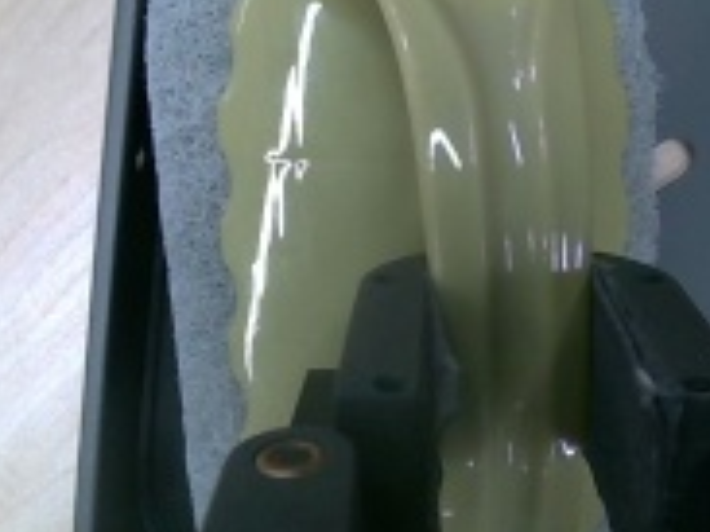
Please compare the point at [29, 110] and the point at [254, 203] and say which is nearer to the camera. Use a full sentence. In the comparison between the point at [29, 110] and the point at [254, 203], the closer to the camera is the point at [254, 203].
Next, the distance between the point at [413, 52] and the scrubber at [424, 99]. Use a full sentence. The 3D distance between the point at [413, 52] and the scrubber at [424, 99] comes to 0.2in.
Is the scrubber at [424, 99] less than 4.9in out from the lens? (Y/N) Y.
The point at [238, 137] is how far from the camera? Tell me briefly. The depth of the point at [238, 137] is 4.1in.
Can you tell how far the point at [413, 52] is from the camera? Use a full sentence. The z-distance from the camera to the point at [413, 52] is 3.7in.
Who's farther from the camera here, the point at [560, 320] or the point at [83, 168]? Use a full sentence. Between the point at [560, 320] and the point at [83, 168], the more distant from the lens is the point at [83, 168].
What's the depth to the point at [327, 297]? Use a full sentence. Judging by eye, the point at [327, 297] is 4.2in from the camera.
